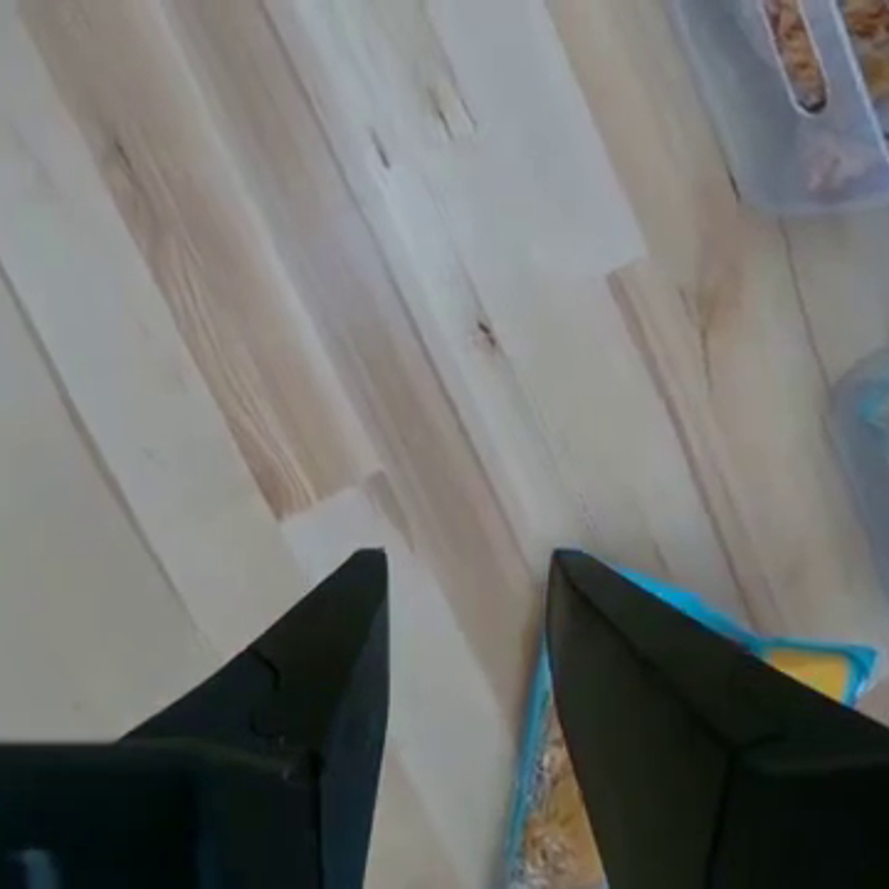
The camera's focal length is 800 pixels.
[request] What's the distance between the gripper's fingertips and the blue-yellow packet at (x=561, y=821), in metres?
[reply] 0.238 metres
